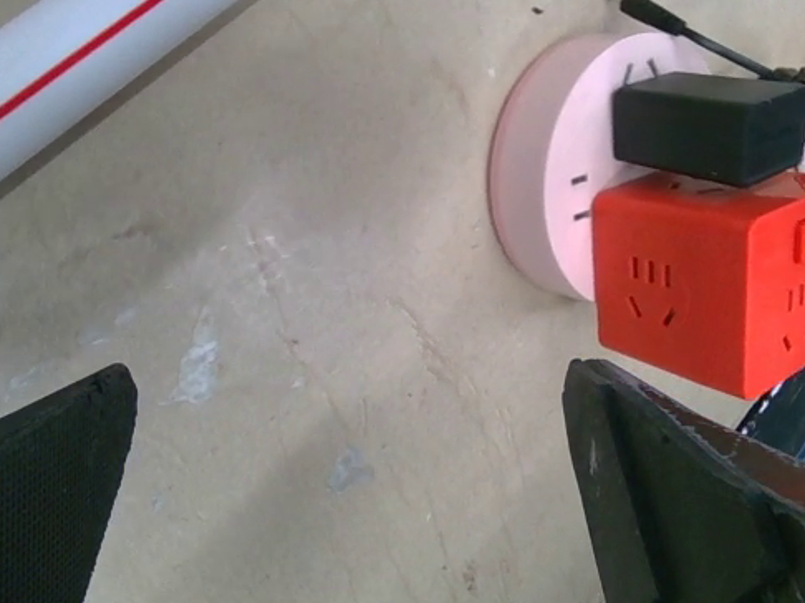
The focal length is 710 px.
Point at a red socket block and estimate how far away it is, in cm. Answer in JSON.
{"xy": [721, 260], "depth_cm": 20.9}
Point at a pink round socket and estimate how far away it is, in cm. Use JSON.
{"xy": [555, 166], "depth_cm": 23.4}
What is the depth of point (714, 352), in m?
0.22
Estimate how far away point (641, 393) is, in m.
0.12
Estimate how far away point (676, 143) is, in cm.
22.4
